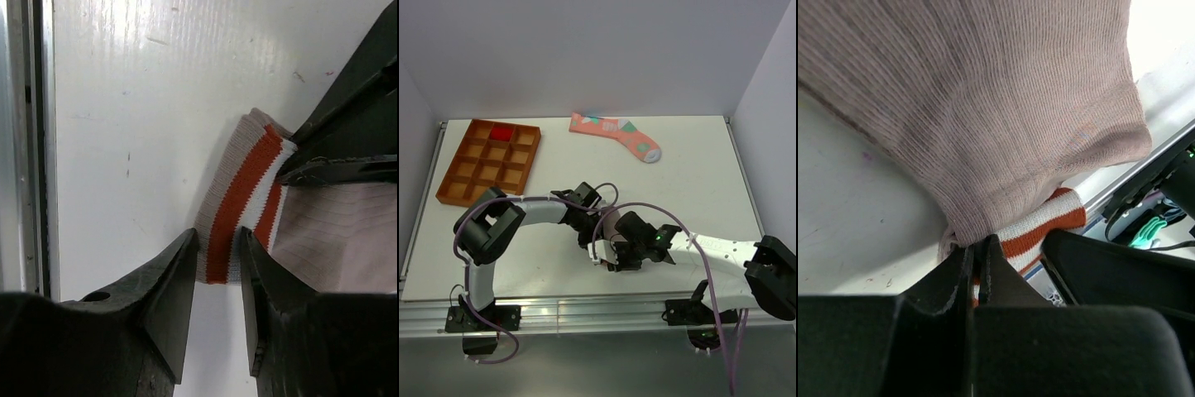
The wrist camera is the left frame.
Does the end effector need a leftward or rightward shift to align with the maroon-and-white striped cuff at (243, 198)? right
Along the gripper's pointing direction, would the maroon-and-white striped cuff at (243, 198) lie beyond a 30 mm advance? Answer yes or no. no
